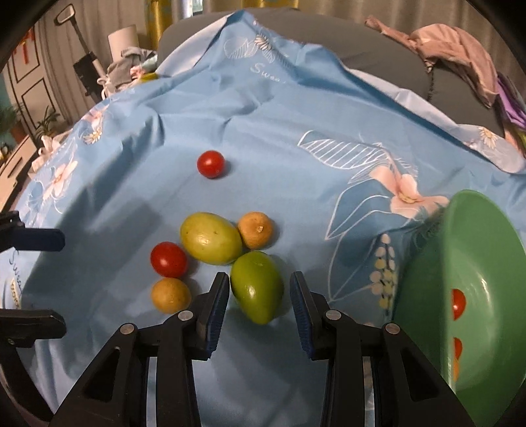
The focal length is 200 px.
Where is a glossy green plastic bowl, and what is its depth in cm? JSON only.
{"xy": [427, 296], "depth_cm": 7.3}
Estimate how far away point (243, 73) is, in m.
0.352
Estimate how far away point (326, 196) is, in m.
0.176
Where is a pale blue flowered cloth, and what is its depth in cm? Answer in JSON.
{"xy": [296, 108], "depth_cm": 26.9}
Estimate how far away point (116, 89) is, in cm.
40.3
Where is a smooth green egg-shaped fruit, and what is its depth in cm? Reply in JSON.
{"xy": [258, 291], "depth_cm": 10.4}
